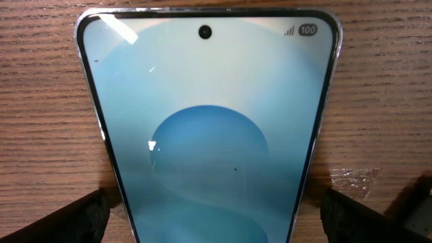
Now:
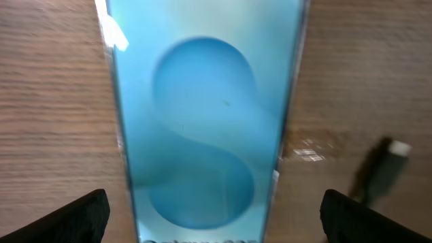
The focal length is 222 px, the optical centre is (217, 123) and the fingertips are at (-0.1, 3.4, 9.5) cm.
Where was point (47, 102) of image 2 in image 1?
[34, 156]
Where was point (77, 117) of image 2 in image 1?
[67, 169]
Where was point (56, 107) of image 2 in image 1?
[44, 161]
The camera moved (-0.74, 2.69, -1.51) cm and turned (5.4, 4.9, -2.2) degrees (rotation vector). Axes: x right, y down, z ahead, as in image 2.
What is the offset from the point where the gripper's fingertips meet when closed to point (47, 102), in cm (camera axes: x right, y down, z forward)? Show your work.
In image 1: (34, 156)
Lens distortion: small
With the camera's turn undone = (34, 156) rotated by (-5.4, -4.9, 2.2) degrees = (-6, 173)
Shift in y = 173 - 102 = 71 px
Pixels from centre = 173 - 123 = 50 px
Depth = (focal length * move down - pixels from centre * move ahead) / shift = (222 * 2.69 - 50 * (-1.51)) / 71 = (597.18 - (-75.5)) / 71 = 672.68 / 71 = 9.5 cm
Right of the camera ~ -7.4 cm
Down from the camera ~ -0.9 cm
Offset = (right, down, depth) - fingertips = (-7.4, -0.9, 9.5) - (-0.1, 3.4, 9.5) = (-7.3, -4.3, 0.0) cm
Between the fingers? no
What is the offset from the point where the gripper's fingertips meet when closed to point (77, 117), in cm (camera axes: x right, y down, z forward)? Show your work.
In image 1: (67, 169)
Lens distortion: small
With the camera's turn undone = (67, 169) rotated by (-5.4, -4.9, 2.2) degrees = (31, 188)
Shift in y = 188 - 117 = 71 px
Pixels from centre = 188 - 123 = 65 px
Depth = (focal length * move down - pixels from centre * move ahead) / shift = (222 * 2.69 - 65 * (-1.51)) / 71 = (597.18 - (-98.15)) / 71 = 695.33 / 71 = 9.8 cm
Right of the camera = (x - centre x) * depth / focal length = (77 - 217) * 9.8 / 222 = -6.2 cm
Down from the camera = (y - centre y) * depth / focal length = (117 - 123) * 9.8 / 222 = -0.3 cm
Offset = (right, down, depth) - fingertips = (-6.2, -0.3, 9.8) - (-0.1, 3.4, 9.5) = (-6.1, -3.7, 0.3) cm
Between the fingers? no
